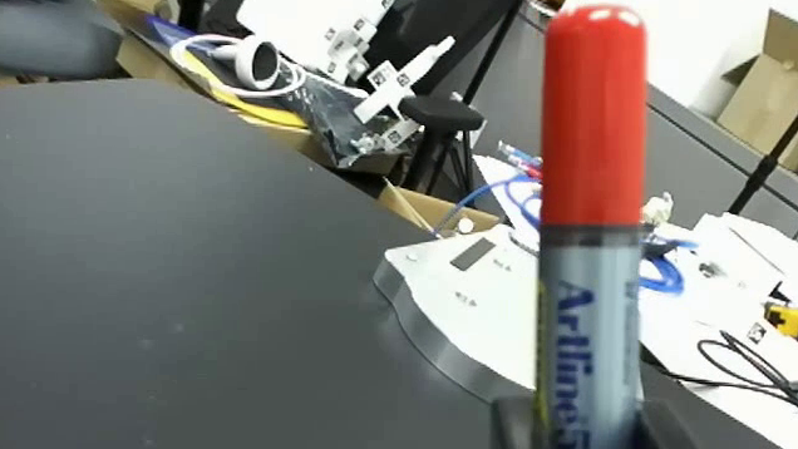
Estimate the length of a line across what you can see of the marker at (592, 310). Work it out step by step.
True size ≈ 1.6 cm
Endpoints: (538, 309), (636, 311)
Size in pixels = √((636 - 538)² + (311 - 309)²) = 98 px
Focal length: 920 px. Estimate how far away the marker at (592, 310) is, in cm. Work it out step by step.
Distance from the camera = focal length × true size / size in pixels = 920 × 1.6 / 98 = 15.0 cm
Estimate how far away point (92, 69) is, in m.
1.642
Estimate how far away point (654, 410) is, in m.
0.161
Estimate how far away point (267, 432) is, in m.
0.391
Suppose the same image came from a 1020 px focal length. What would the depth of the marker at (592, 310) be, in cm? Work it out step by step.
Distance from the camera = focal length × true size / size in pixels = 1020 × 1.6 / 98 = 16.7 cm
